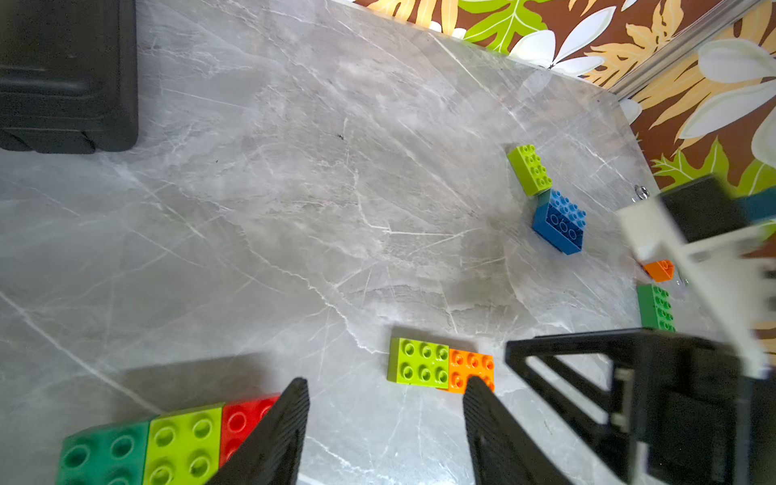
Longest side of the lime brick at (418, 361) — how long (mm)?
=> 52
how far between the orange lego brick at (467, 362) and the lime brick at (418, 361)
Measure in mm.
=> 48
